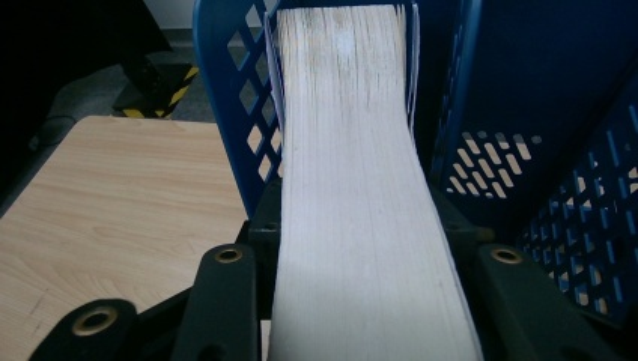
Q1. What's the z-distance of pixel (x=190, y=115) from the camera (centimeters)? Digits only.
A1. 139.2

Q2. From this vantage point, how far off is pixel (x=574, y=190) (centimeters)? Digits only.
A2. 19.4

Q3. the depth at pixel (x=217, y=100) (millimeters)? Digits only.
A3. 120

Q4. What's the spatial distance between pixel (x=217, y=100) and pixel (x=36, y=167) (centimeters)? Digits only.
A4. 171.8

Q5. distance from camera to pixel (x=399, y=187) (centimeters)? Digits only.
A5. 8.5

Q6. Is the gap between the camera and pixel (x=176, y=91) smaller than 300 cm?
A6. Yes.

